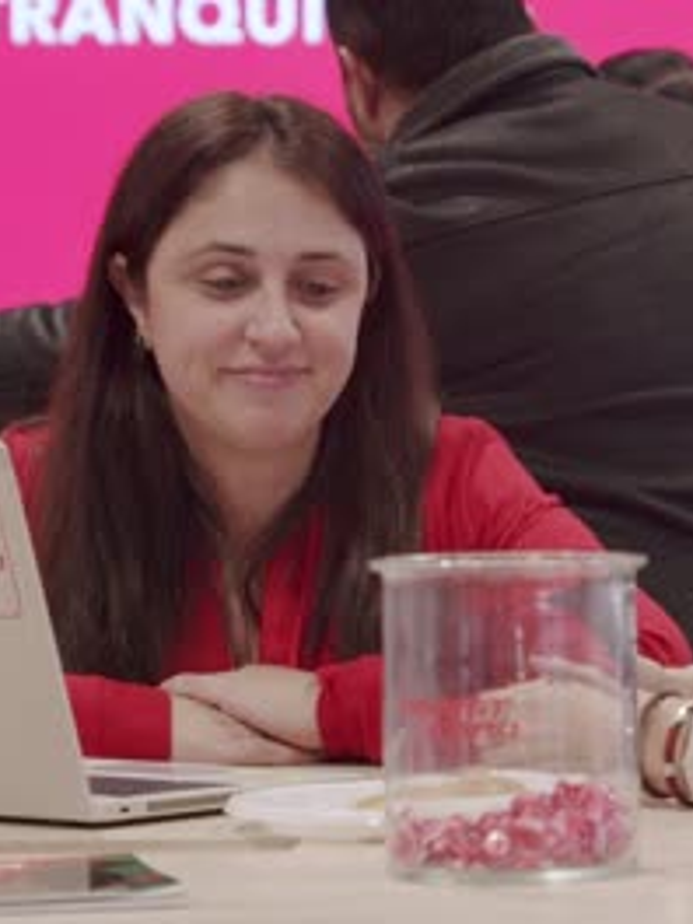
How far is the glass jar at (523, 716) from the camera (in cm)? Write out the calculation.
Endpoints: (507, 552), (507, 881)
True size ≈ 15.1 cm
Size in pixels = 881 - 552 = 329 px
Focal length ≈ 4020 px
Depth = focal length × true size / size in pixels = 4020 × 15.1 / 329 = 184.5 cm
